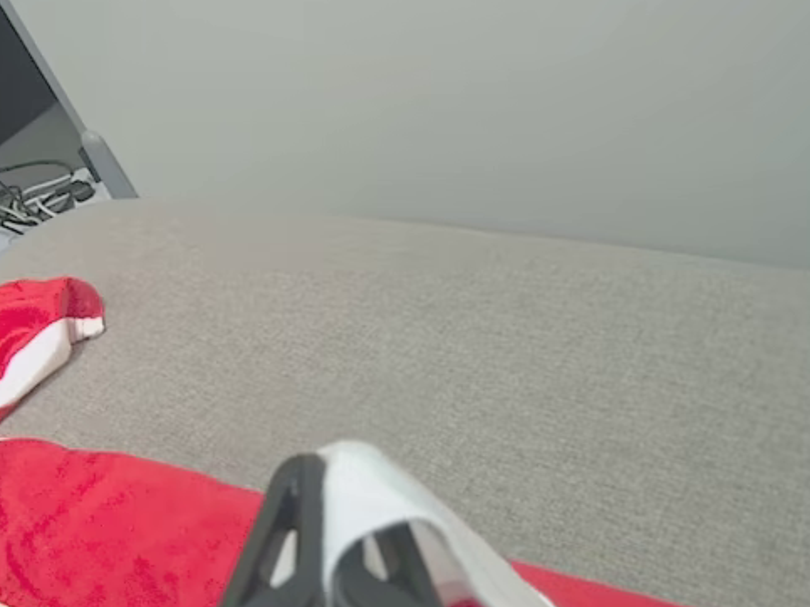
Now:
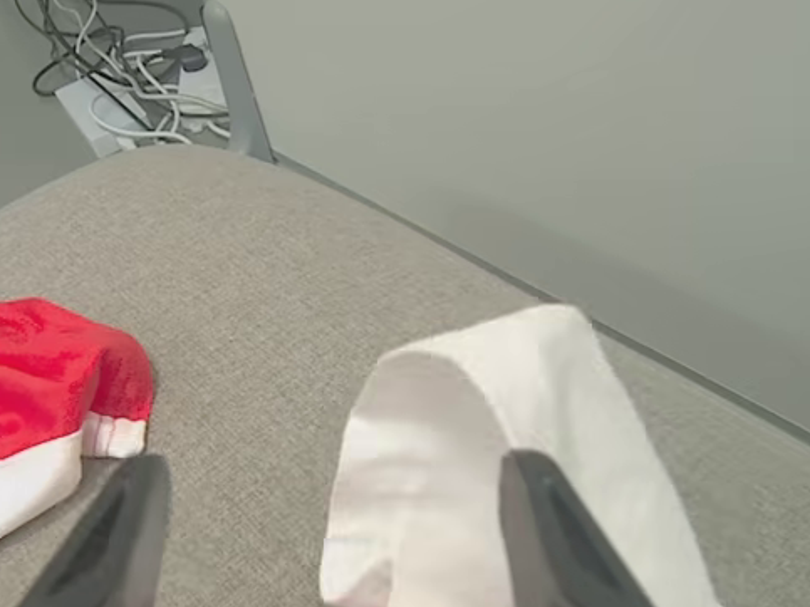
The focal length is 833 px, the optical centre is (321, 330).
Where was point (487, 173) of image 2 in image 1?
[312, 166]
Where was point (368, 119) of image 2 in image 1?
[222, 161]
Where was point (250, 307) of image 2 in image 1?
[158, 254]
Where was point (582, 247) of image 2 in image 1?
[390, 193]
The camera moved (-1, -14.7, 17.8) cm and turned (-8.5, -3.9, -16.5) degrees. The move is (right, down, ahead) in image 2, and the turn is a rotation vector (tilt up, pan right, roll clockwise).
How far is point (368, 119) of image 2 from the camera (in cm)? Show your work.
Match in image 1: (222, 161)
Lens distortion: small
With the camera's turn undone = (222, 161) rotated by (8.5, 3.9, 16.5) degrees = (348, 16)
Disparity in y = 16 - 119 = -103 px
Pixels from centre = 16 - 330 = -314 px
Depth = (focal length * move down - pixels from centre * move ahead) / disparity = (833 * (-14.7) - (-314) * 17.8) / (-103) = (-12245.1 - (-5589.2)) / (-103) = -6655.9 / (-103) = 64.6 cm
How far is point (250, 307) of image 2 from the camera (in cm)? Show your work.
Match in image 1: (158, 254)
Lens distortion: small
With the camera's turn undone = (158, 254) rotated by (8.5, 3.9, 16.5) degrees = (258, 93)
Disparity in y = 93 - 307 = -214 px
Pixels from centre = 93 - 330 = -237 px
Depth = (focal length * move down - pixels from centre * move ahead) / disparity = (833 * (-14.7) - (-237) * 17.8) / (-214) = (-12245.1 - (-4218.6)) / (-214) = -8026.5 / (-214) = 37.5 cm
